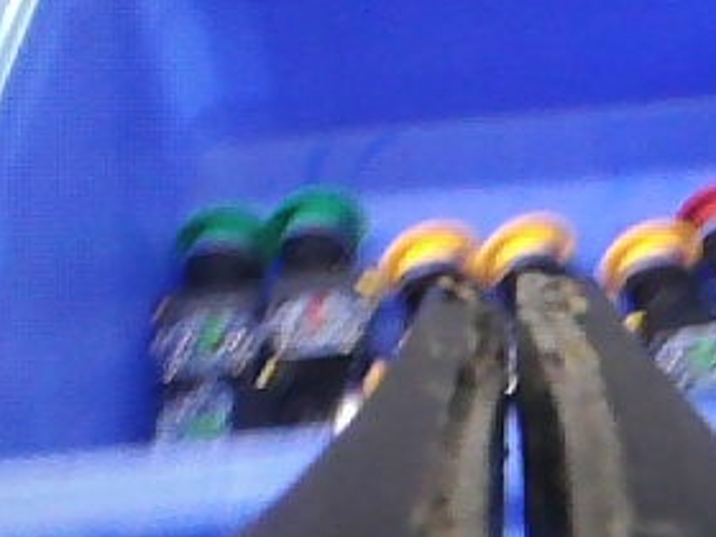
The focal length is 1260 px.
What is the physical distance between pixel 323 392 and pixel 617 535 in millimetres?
360

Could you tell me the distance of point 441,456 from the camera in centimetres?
8.4

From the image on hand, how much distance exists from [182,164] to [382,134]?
9.0cm

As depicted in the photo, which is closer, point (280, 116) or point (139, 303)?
point (139, 303)

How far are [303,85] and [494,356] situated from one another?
1.504 ft

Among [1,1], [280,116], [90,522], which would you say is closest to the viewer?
[90,522]

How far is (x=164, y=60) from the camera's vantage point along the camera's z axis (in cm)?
51.5

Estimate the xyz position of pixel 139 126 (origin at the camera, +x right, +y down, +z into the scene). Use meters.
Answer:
(-0.080, -0.052, 0.471)

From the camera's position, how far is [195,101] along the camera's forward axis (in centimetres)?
54.6

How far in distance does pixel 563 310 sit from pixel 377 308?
366 mm

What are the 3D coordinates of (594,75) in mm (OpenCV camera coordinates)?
(104, -84, 545)

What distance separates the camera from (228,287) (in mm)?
467

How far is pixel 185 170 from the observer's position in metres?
0.535

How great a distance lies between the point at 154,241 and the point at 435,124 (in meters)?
0.147

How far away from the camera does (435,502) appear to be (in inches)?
3.09

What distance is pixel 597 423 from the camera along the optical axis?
0.087m

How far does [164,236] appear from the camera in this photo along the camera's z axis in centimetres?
49.3

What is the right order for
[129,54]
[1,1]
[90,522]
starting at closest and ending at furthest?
[90,522]
[1,1]
[129,54]

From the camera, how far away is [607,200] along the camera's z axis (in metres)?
0.520

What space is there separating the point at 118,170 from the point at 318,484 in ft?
1.216

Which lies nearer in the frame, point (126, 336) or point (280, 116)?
point (126, 336)

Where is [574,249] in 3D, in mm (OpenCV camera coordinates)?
(86, -7, 500)

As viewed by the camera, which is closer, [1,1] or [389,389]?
[389,389]
